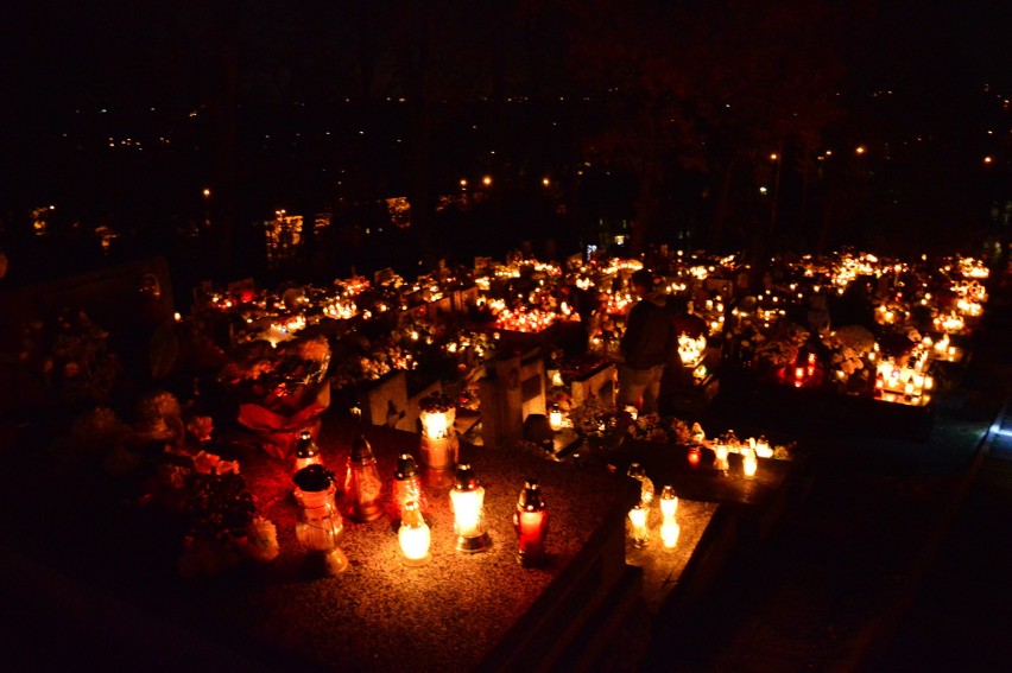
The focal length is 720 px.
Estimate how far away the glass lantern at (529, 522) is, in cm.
325.4
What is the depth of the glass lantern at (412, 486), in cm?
355.3
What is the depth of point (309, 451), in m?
3.689
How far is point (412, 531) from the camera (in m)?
3.340
